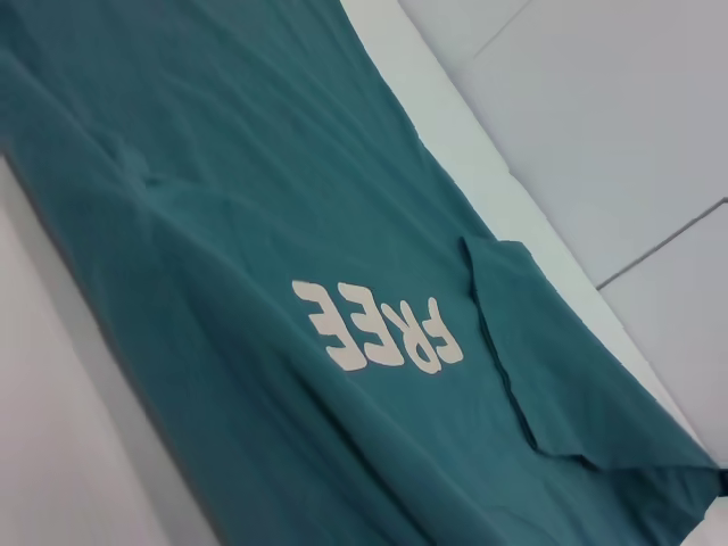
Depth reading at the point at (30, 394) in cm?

The point at (30, 394) is at a depth of 21.3 centimetres.

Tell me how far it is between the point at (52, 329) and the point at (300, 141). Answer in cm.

As the crow flies, the point at (52, 329) to the point at (300, 141) is 26.8 centimetres.

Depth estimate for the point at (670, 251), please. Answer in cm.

The point at (670, 251) is at a depth of 85.3 centimetres.

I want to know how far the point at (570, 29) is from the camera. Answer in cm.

From the viewpoint of this photo, the point at (570, 29) is 94.0 centimetres away.

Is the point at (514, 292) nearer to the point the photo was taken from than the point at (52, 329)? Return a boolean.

False

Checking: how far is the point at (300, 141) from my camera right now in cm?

Judging by eye, the point at (300, 141) is 47.0 centimetres from the camera.

